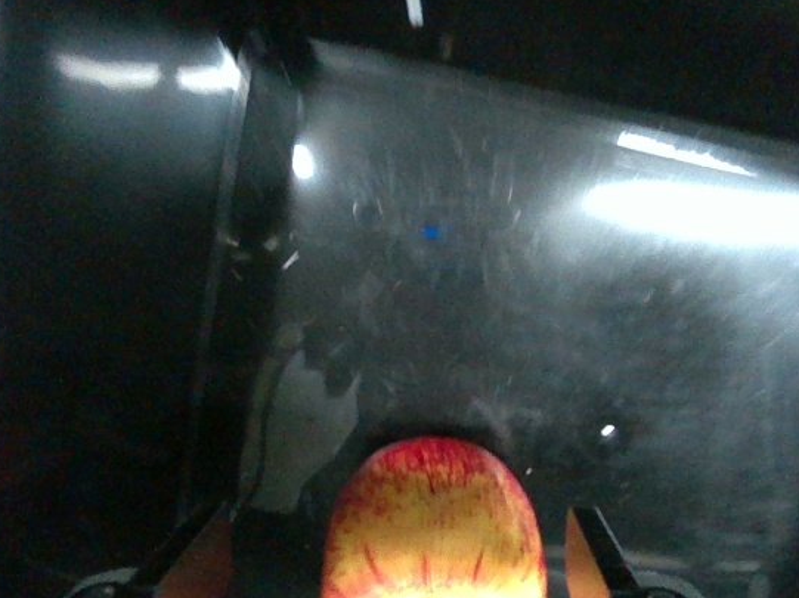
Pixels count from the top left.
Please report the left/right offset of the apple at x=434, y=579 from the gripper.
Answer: 10 mm right
